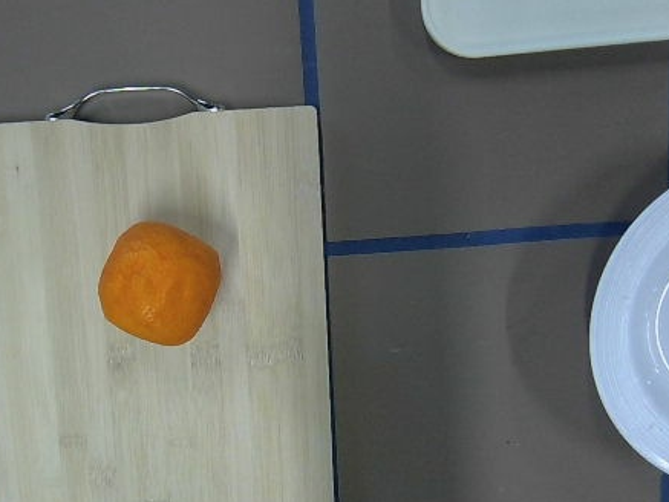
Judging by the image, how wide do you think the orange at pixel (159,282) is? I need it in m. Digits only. 0.068
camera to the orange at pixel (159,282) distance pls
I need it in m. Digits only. 0.407
